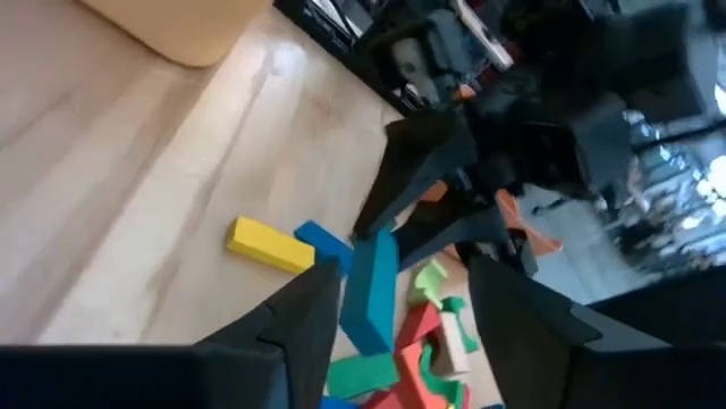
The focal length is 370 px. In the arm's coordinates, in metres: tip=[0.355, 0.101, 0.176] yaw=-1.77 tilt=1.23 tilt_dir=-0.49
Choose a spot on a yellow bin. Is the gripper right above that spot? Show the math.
Yellow bin: at (190, 28)
Spot straight below the gripper: (185, 407)
Gap right in the image ≈ -0.110 m
Gap up in the image ≈ 0.271 m
Image right, in the arm's axes = (cos(yaw), sin(yaw)) = (cos(-1.77), sin(-1.77)) = (-0.198, -0.980)
Image up, in the arm's axes = (-sin(yaw), cos(yaw)) = (0.980, -0.198)
Move = gap right × image right + gap up × image up = -0.110 × (-0.198, -0.980) + 0.271 × (0.980, -0.198) = (0.287, 0.054) m
New position = tip + move = (0.355, 0.101) + (0.287, 0.054) = (0.642, 0.155) m
Distance to move = √(0.287² + 0.054²) = 0.292 m
Lined up (within 0.02 m)? 0.292 ≥ 0.02, so no
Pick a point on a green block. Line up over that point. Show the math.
Green block: at (361, 375)
Spot straight below the gripper: (185, 407)
Gap right in the image ≈ 0.127 m
Gap up in the image ≈ 0.045 m
Image right, in the arm's axes = (cos(yaw), sin(yaw)) = (cos(-1.77), sin(-1.77)) = (-0.198, -0.980)
Image up, in the arm's axes = (-sin(yaw), cos(yaw)) = (0.980, -0.198)
Move = gap right × image right + gap up × image up = 0.127 × (-0.198, -0.980) + 0.045 × (0.980, -0.198) = (0.019, -0.133) m
New position = tip + move = (0.355, 0.101) + (0.019, -0.133) = (0.374, -0.032) m
Distance to move = √(0.019² + (-0.133)²) = 0.134 m
Lined up to begin with (within 0.02 m)? 0.134 ≥ 0.02, so no
